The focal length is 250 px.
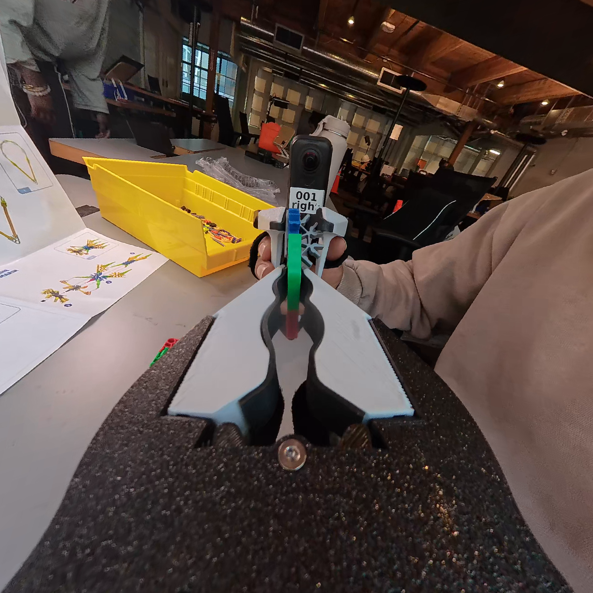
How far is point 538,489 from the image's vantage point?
0.190 meters

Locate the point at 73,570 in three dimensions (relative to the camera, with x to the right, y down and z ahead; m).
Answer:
(-0.034, 0.042, 0.038)

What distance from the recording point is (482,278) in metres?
0.338

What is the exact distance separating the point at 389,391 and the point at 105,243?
50.2 centimetres

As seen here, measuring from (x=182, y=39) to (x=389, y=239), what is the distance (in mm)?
6584

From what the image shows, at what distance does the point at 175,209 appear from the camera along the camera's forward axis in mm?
361

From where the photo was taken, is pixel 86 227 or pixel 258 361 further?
pixel 86 227

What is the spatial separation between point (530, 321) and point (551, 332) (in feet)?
0.067

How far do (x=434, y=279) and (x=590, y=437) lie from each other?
0.238 meters

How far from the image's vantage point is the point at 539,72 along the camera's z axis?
3.069m

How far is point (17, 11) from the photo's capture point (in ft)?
2.927

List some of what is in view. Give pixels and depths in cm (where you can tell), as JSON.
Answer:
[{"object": "open yellow bin", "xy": [150, 205], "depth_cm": 38.7}, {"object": "grey snowflake-shaped connector", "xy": [310, 244], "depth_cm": 16.8}, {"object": "blue connector", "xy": [293, 221], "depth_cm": 13.1}, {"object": "crumpled clear plastic bag", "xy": [237, 178]}, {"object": "small construction-toy assembly", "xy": [294, 272], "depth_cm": 12.1}, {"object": "grey table", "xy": [138, 340], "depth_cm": 28.0}]

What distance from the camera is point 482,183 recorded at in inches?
42.54

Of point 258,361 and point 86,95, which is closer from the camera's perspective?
point 258,361

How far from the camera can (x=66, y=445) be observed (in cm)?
18.6

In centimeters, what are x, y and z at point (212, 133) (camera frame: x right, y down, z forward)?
(-161.1, -312.4, 478.0)

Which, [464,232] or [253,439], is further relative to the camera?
[464,232]

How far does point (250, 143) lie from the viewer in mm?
3987
